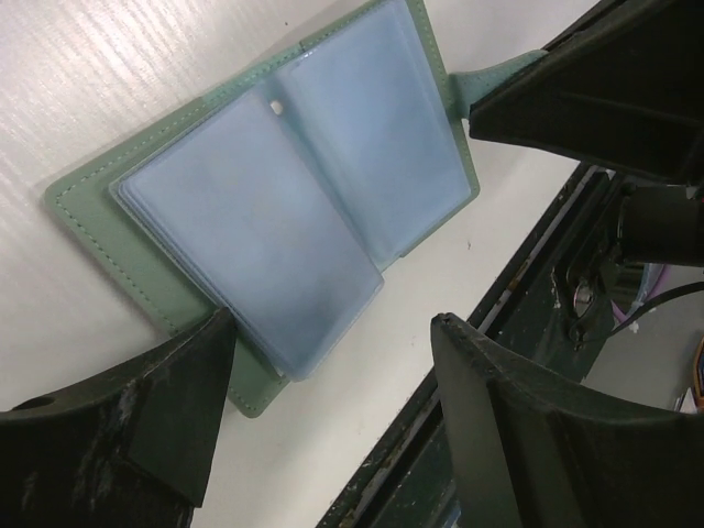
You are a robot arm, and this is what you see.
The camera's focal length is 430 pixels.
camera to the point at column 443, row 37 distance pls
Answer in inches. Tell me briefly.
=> That's 8.5 in.
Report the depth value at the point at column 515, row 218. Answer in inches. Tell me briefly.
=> The depth is 10.8 in.
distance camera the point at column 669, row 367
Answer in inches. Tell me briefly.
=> 20.1 in, roughly.
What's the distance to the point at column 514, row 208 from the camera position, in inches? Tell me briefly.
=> That's 10.7 in.
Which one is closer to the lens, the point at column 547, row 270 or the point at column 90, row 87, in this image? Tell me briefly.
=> Looks like the point at column 90, row 87.
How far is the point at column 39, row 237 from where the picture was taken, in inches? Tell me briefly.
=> 4.9 in.
